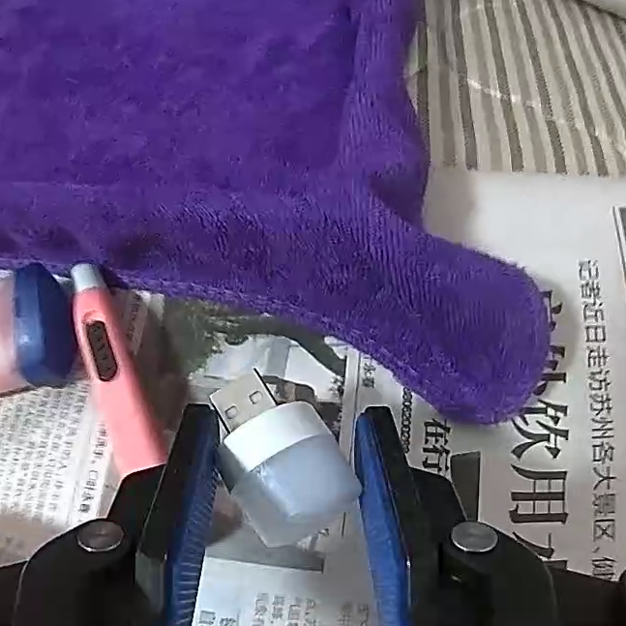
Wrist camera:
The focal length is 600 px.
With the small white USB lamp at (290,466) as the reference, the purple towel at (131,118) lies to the left in the picture.
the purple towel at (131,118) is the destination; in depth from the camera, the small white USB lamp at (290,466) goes farther
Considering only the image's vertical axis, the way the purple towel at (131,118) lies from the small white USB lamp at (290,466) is up.
